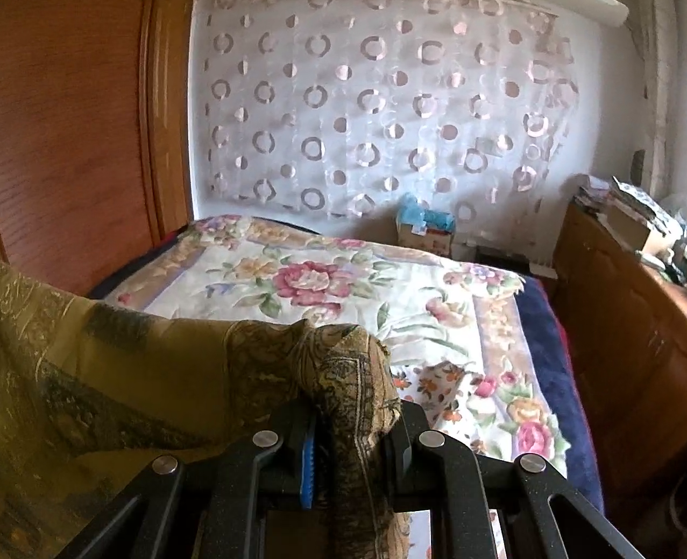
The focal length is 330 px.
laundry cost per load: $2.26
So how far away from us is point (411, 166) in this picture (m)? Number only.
1.73
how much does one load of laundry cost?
one load of laundry costs $2.26.
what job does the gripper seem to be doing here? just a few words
handling or folding fabric
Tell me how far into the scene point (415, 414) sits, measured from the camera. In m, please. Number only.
0.09
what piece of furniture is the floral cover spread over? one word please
bed
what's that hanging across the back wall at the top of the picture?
it's a pale, sheer curtain with a pattern of rings and dots.
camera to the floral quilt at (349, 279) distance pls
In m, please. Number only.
1.06
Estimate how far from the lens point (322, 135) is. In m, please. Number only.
1.73
